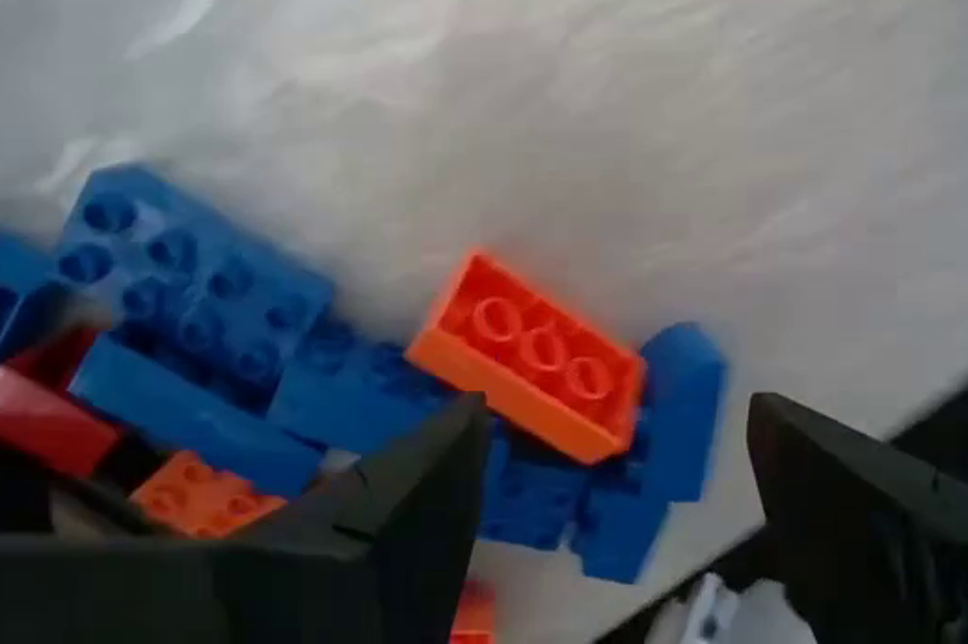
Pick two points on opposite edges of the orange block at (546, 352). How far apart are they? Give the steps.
Real size: about 3.7 cm
Opposite edges: (506, 418), (570, 313)
Apparent size = sqrt((570 - 506)^2 + (418 - 313)^2) = 123 px
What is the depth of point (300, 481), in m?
0.168
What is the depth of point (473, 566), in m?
0.227
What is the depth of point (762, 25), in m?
0.165
